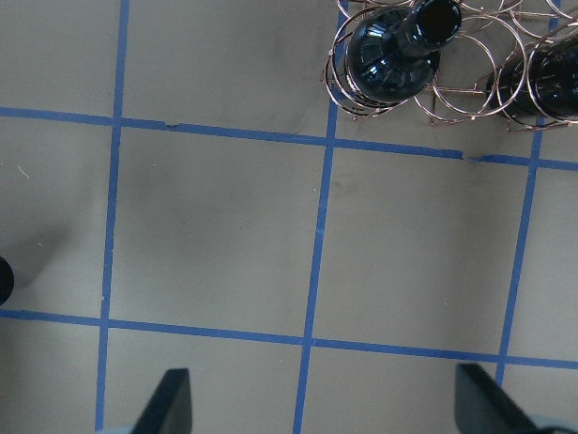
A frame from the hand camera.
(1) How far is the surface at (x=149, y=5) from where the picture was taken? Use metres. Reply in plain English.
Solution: About 0.479 metres.
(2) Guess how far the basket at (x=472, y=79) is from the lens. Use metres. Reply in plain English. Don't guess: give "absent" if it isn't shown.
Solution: About 0.489 metres from the camera.
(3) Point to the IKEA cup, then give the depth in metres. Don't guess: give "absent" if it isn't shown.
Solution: absent
